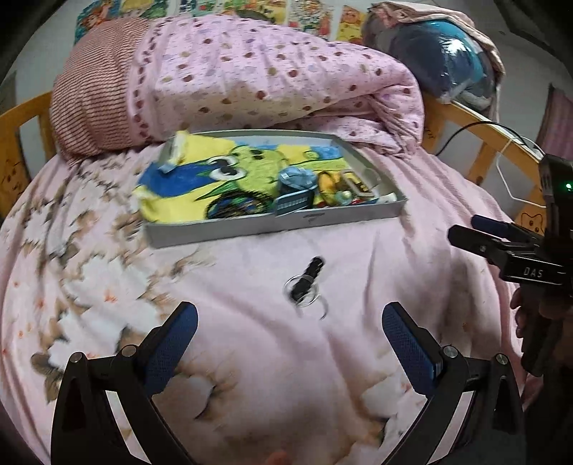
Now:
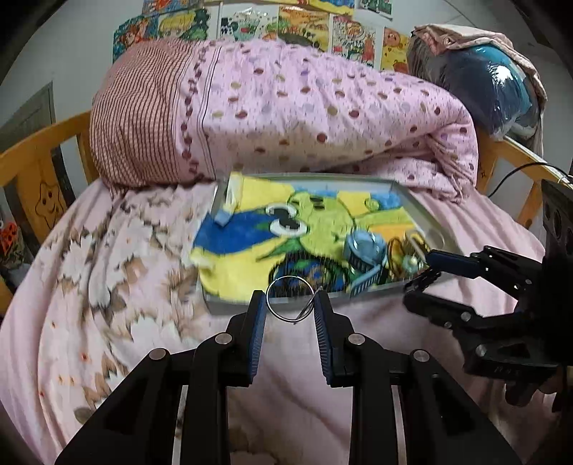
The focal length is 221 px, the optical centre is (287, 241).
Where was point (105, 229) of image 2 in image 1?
[63, 193]
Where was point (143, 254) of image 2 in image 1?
[96, 208]
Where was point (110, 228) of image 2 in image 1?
[68, 191]
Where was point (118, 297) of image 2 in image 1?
[73, 244]
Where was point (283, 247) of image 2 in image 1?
[221, 188]
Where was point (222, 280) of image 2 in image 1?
[163, 215]
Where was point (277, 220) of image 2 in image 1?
[218, 169]
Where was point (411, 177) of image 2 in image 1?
[353, 134]
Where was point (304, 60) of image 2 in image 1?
[252, 30]
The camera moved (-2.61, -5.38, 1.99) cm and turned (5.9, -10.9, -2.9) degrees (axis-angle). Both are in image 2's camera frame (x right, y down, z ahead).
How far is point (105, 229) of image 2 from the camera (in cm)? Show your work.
Same point in image 1: (63, 193)
Lens distortion: too large to triangulate
Depth ≈ 27.0 cm
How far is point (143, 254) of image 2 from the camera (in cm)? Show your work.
Same point in image 1: (96, 208)
Lens distortion: too large to triangulate
Depth ≈ 25.7 cm
